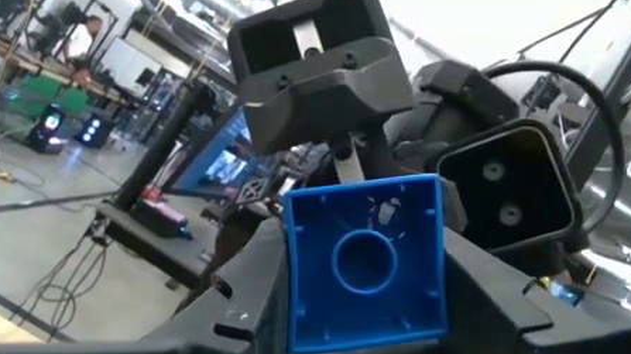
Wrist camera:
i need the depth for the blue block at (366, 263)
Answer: approximately 0.10 metres
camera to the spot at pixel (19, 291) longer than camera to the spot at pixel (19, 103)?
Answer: no
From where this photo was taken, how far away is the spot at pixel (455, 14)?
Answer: approximately 3.60 metres
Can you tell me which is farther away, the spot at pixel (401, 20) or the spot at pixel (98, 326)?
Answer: the spot at pixel (401, 20)
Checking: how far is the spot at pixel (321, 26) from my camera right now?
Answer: approximately 0.18 metres
